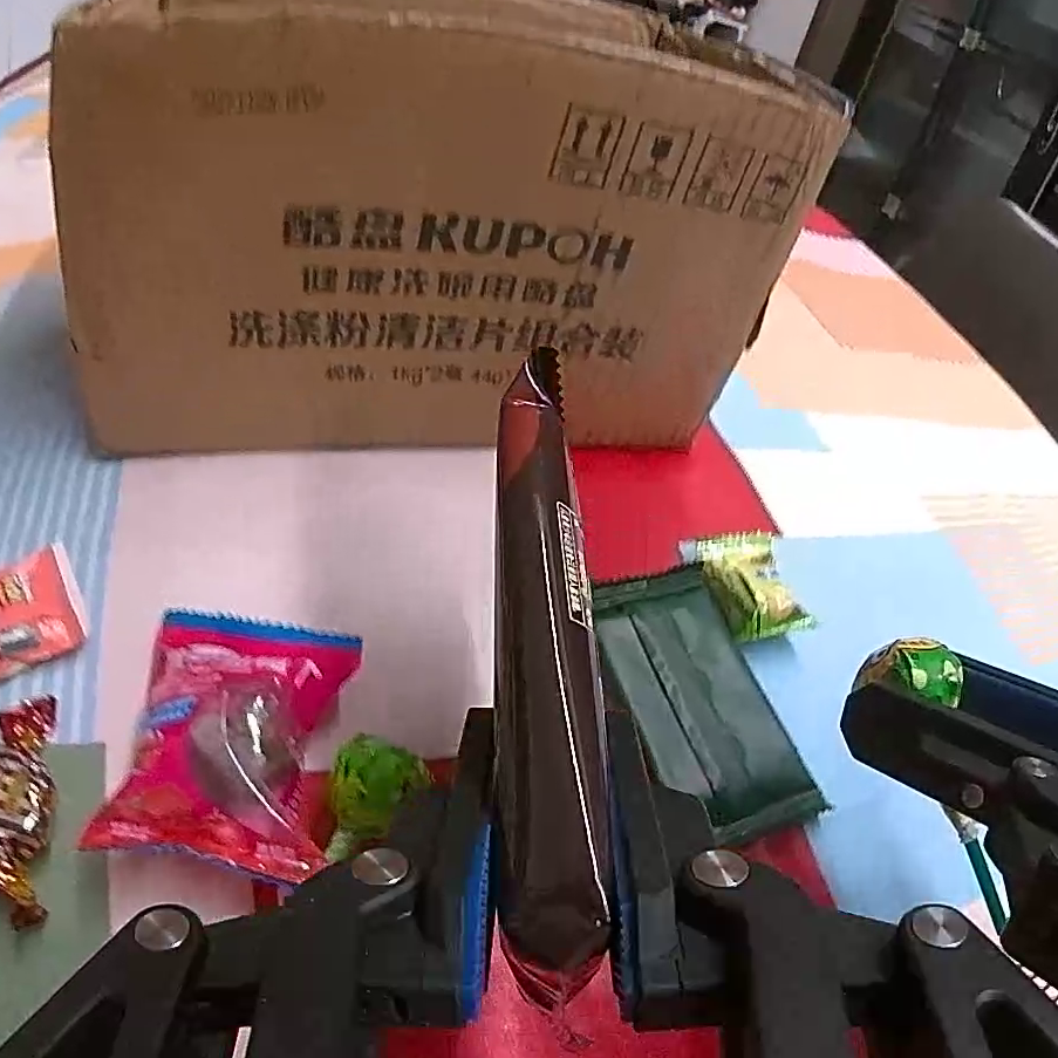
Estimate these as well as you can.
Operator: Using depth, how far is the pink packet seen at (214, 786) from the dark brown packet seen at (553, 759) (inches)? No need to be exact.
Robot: 3 inches
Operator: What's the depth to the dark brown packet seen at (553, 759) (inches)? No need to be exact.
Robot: 4 inches
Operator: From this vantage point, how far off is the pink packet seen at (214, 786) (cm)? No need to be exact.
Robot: 14 centimetres
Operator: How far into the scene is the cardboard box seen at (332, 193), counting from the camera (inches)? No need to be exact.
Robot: 7 inches
